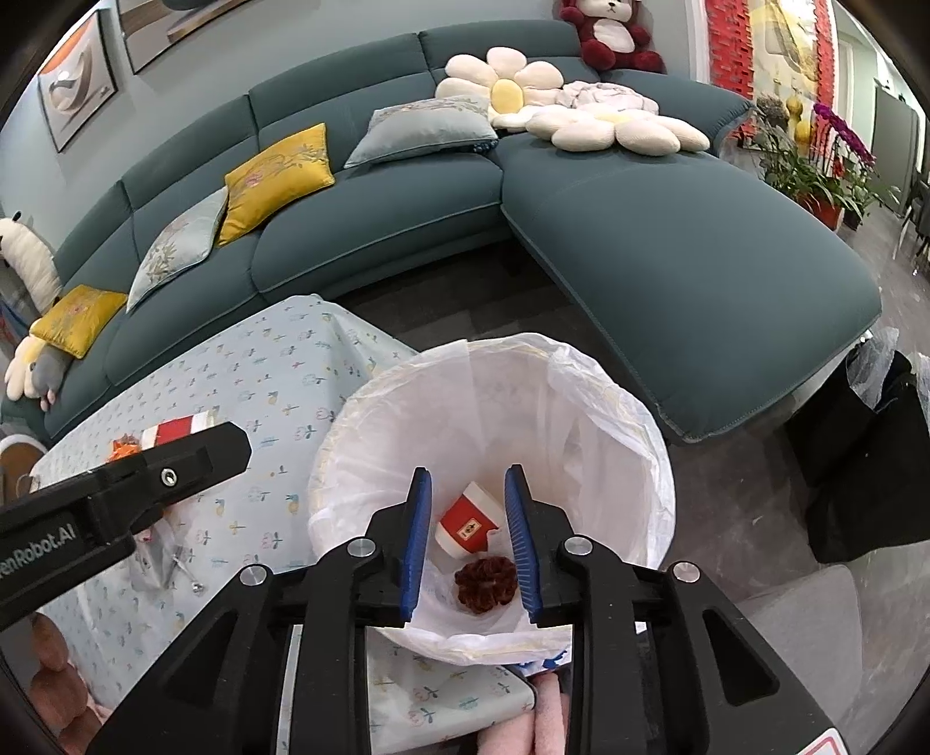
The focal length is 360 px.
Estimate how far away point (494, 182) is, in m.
0.807
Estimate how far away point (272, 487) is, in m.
0.289
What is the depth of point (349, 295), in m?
1.186
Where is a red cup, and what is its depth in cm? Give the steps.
Position in the image: (463, 528)
Endpoints: (449, 508), (487, 540)
Apparent size = √((487 - 449)² + (540 - 508)²) = 50 px
Physical size ≈ 6.1 cm
Distance = focal length · physical size / apparent size = 360 · 6.1 / 50 = 43.9 cm
